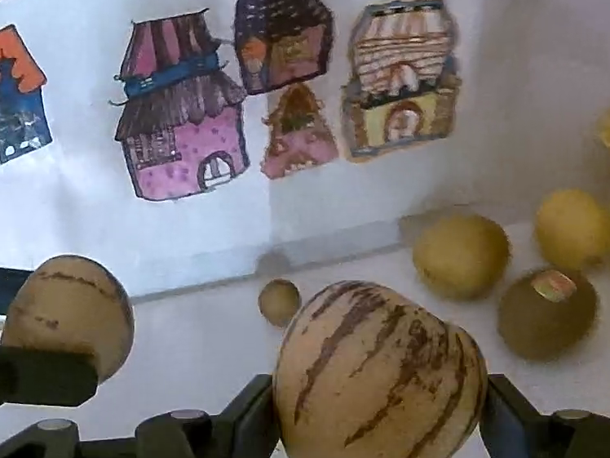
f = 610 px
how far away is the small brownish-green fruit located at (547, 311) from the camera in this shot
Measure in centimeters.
It's about 33.4 cm away.

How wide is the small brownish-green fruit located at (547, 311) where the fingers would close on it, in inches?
Probably around 2.4 in.

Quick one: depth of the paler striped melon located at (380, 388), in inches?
4.7 in, roughly.

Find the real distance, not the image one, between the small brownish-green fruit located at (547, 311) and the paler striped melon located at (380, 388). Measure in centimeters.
It's about 23.5 cm.

